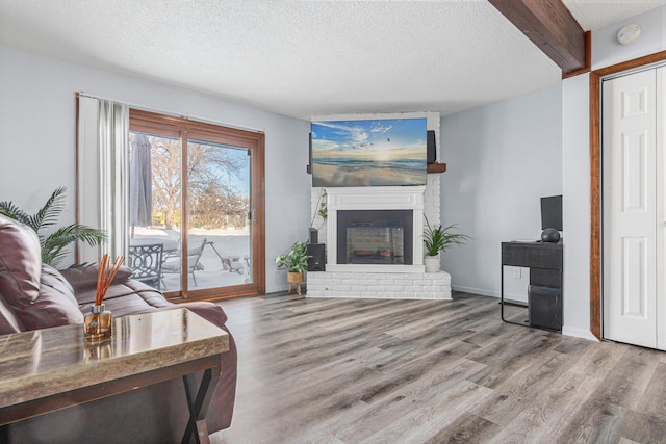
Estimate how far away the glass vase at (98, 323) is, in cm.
107.5
